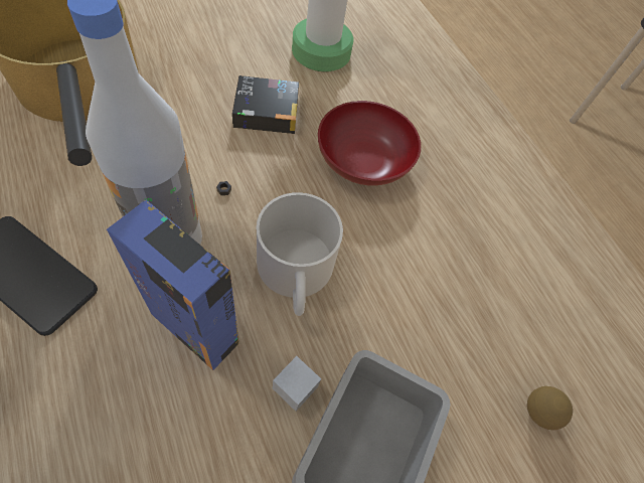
how far past the phone at pixel (38, 280) is the box at pixel (266, 105), depth-wise
Give it in centimeters. Digits only.
Answer: 13.9
Compute the norm of the vector from the bottle at pixel (132, 123) to the box at pixel (266, 105). Give it in centimeters. Digits only.
Answer: 30.7
Report the depth value at the pot at pixel (37, 83). Give it in centimeters. Digits only.
Answer: 57.8
Quick sanity check: the bottle at pixel (132, 123) more than 20 centimeters out from the camera?
Answer: yes
Which one is deeper in the image, the point at (259, 7) or the point at (334, 138)?
Answer: point at (259, 7)
What distance separates the point at (96, 155) from the camera in centimeters? Digits only.
Answer: 39.7
How far from the camera would you say the point at (528, 321) is in centimeters? Digits only.
Answer: 56.3
